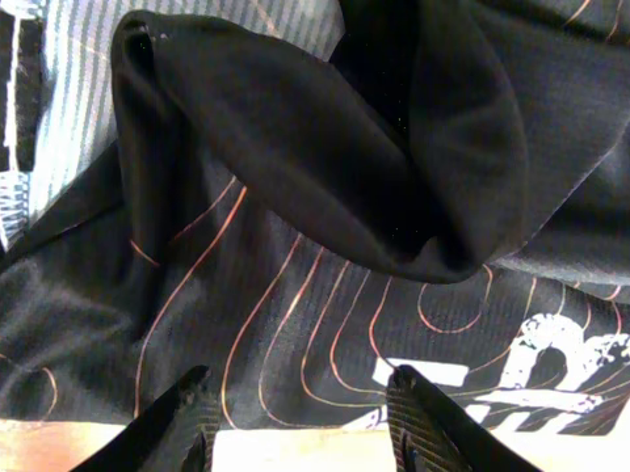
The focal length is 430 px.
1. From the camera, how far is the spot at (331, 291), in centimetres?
11.7cm or so.
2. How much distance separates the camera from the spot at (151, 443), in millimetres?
Maybe 59mm.
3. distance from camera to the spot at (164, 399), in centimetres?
7.4cm.
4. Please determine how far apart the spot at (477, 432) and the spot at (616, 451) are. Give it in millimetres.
I get 197mm.
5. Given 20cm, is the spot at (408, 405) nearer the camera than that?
yes
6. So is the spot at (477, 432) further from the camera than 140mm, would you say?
no
